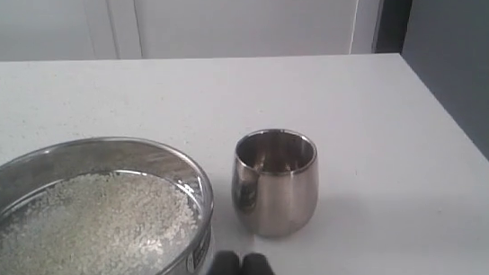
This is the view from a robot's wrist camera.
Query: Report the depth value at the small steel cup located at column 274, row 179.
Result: It's 341 millimetres away.
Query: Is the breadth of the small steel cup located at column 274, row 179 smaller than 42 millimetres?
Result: Nope.
